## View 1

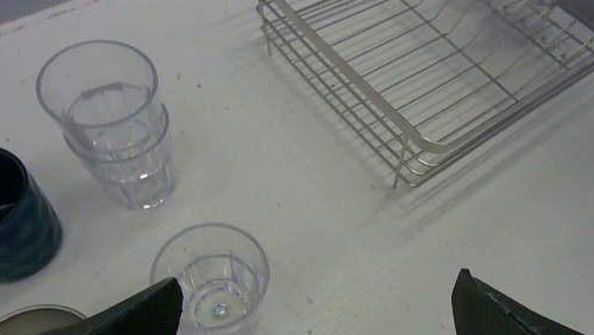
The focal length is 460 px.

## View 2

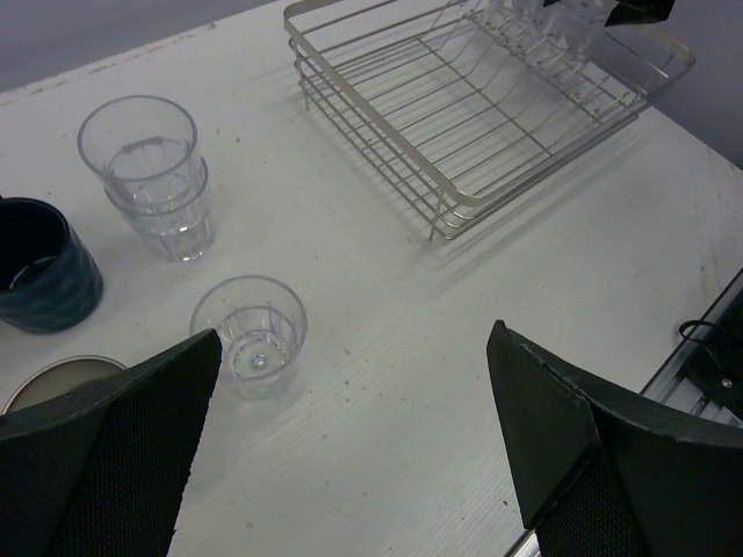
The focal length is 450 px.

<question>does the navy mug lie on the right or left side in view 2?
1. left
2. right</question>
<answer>1. left</answer>
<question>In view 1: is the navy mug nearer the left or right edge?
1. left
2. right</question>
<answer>1. left</answer>
